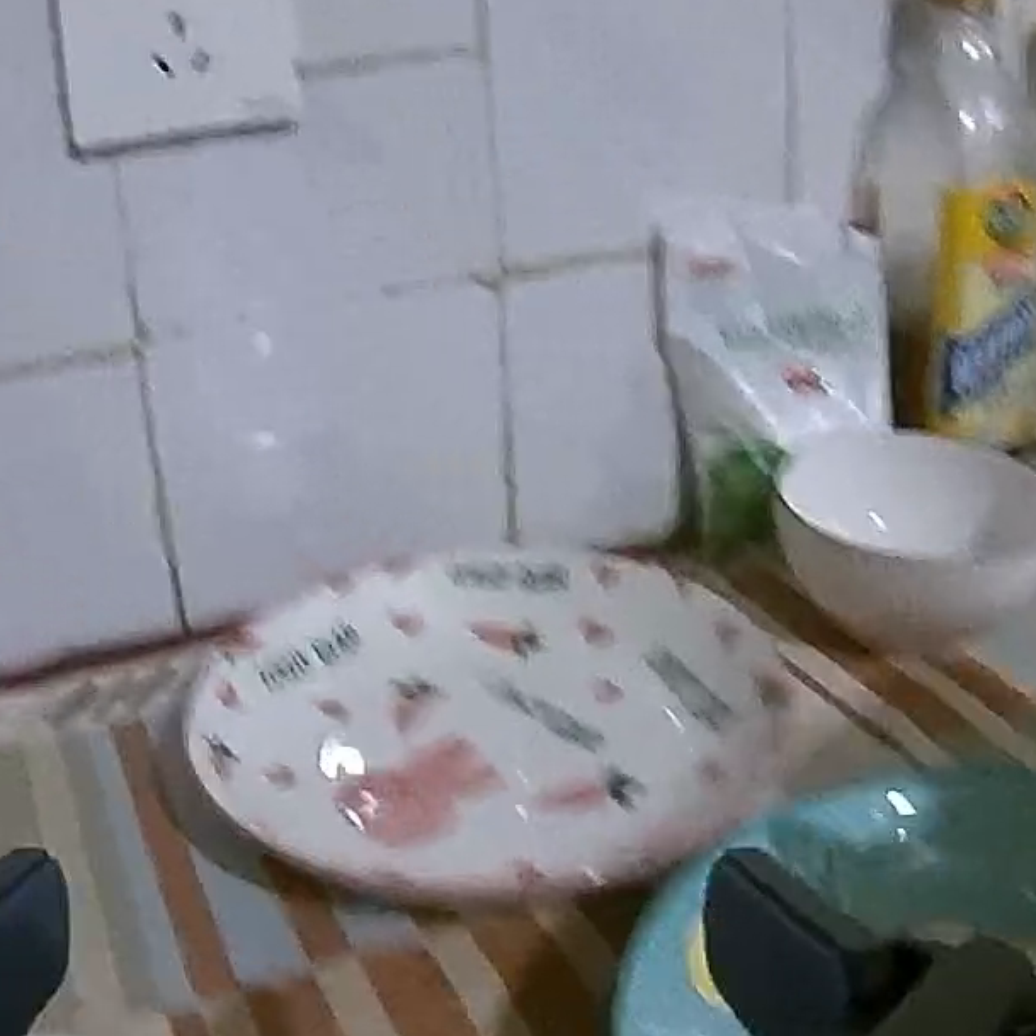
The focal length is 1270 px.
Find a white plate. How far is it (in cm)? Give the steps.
Pixel: (477, 723)
Edge pixels: (187, 736), (806, 716)
Size in the image = √((806 − 187)² + (736 − 716)²) = 619 px
Actual size ≈ 20.4 cm
Depth = focal length × actual size ÷ size in the image = 1270 × 20.4 ÷ 619 = 41.9 cm
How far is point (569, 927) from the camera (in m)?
0.362
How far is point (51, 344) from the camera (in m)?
0.471
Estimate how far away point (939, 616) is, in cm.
44.1
